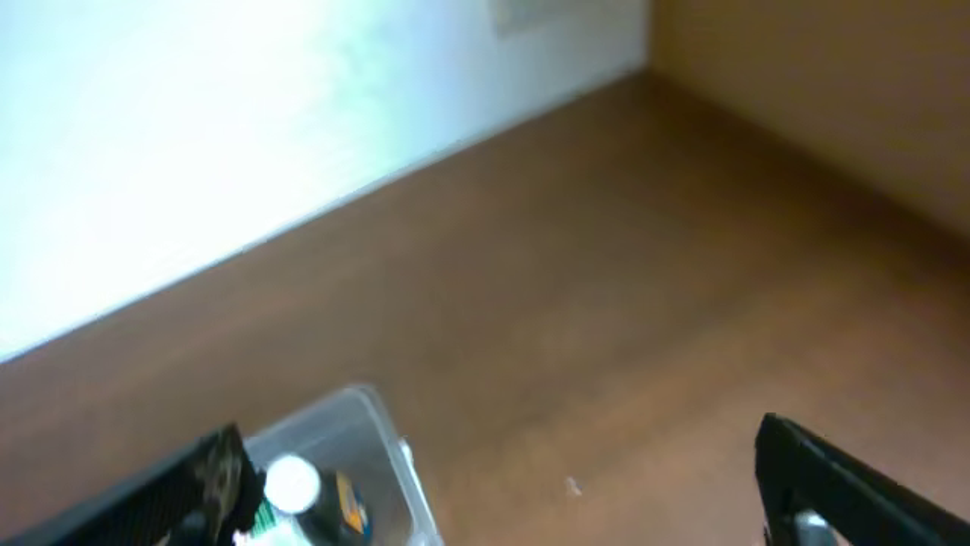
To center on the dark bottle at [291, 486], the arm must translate left.
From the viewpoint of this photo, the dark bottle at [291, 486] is 30.5 cm away.
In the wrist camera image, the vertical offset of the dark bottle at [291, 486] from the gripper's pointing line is 17.7 cm down.
